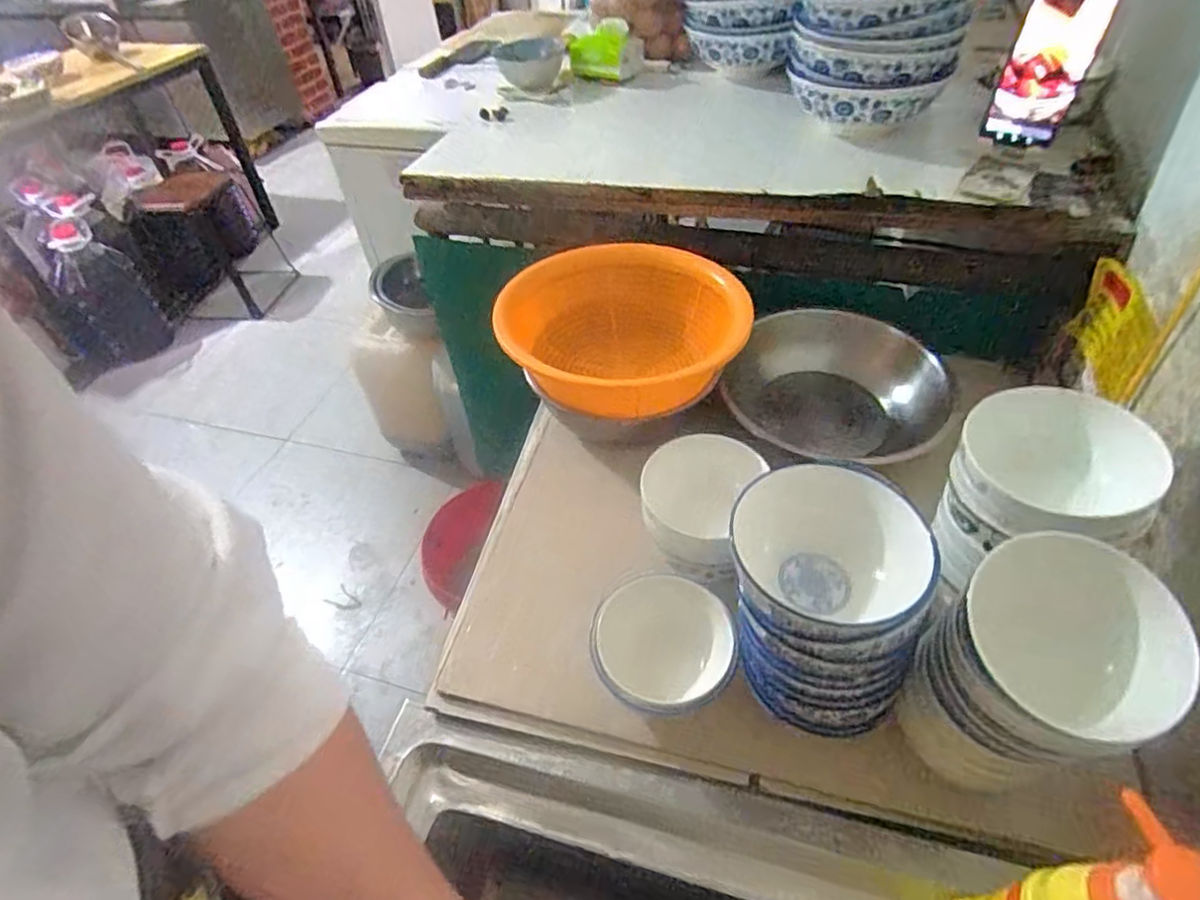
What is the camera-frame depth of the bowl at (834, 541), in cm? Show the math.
Opposite edges: (733, 551), (938, 551)
Real size across the view ≈ 13.9 cm
Apparent size = 938 − 733 = 205 px
Focal length ≈ 620 px
Depth = focal length × real size / apparent size = 620 × 13.9 / 205 = 42.0 cm
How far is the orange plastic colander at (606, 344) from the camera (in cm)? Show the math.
Opposite edges: (490, 318), (755, 318)
Real size across the view ≈ 32.3 cm
Apparent size = 755 − 490 = 265 px
Depth = focal length × real size / apparent size = 620 × 32.3 / 265 = 75.6 cm
